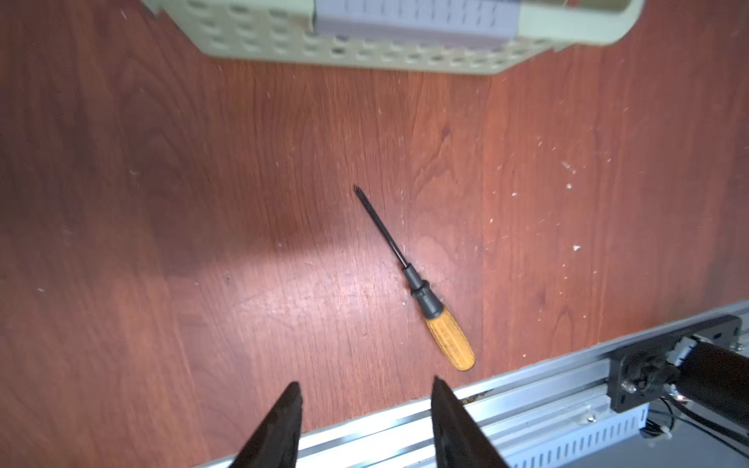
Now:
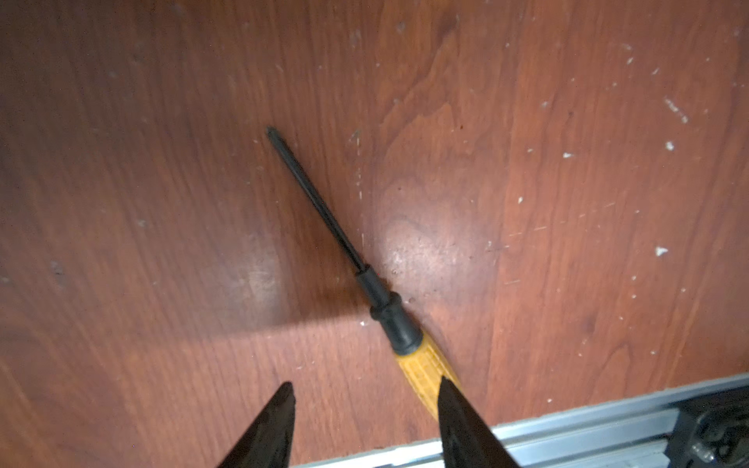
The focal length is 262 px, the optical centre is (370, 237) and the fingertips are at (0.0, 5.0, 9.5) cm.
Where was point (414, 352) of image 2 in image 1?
[438, 316]
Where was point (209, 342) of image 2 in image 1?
[310, 321]
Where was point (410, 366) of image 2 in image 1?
[438, 324]
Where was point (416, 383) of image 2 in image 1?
[441, 336]
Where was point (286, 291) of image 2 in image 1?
[359, 284]
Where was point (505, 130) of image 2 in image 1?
[479, 182]
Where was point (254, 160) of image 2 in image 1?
[346, 205]
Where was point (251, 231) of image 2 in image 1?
[341, 246]
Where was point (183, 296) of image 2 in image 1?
[298, 289]
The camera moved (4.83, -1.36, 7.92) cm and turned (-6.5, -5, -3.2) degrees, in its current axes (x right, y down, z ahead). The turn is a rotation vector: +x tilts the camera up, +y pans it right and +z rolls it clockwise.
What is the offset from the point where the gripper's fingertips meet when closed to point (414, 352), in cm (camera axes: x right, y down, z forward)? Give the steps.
Match in image 1: (438, 316)
Lens distortion: small
With the camera's turn undone = (438, 316) rotated by (6.5, 5, 3.2) degrees = (457, 290)
Disparity in y = 290 - 352 = -62 px
Pixels from centre = 290 - 237 = 53 px
Depth = (focal length × move down - pixels from centre × move ahead) / disparity = (262 × (-1.36) - 53 × 7.92) / (-62) = (-356.32 - 419.76) / (-62) = -776.08 / (-62) = 12.5 cm
Right of the camera ≈ 2.1 cm
Down from the camera ≈ 5.1 cm
Offset = (right, down, depth) - fingertips = (2.1, 5.1, 12.5) - (0.0, 5.0, 9.5) = (2.1, 0.1, 3.0) cm
If I closed now, would that point be between the fingertips? no
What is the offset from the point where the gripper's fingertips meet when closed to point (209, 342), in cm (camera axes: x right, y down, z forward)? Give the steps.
Match in image 1: (310, 321)
Lens distortion: small
With the camera's turn undone = (310, 321) rotated by (6.5, 5, 3.2) degrees = (331, 285)
Disparity in x = 331 - 209 = 122 px
Pixels from centre = 331 - 370 = -39 px
Depth = (focal length × move right - pixels from centre × move ahead) / disparity = (262 × 4.83 - (-39) × 7.92) / 122 = (1265.46 - (-308.88)) / 122 = 1574.34 / 122 = 12.9 cm
Right of the camera ≈ -7.9 cm
Down from the camera ≈ 4.9 cm
Offset = (right, down, depth) - fingertips = (-7.9, 4.9, 12.9) - (0.0, 5.0, 9.5) = (-7.9, -0.1, 3.4) cm
If I closed now, would that point be between the fingertips? no
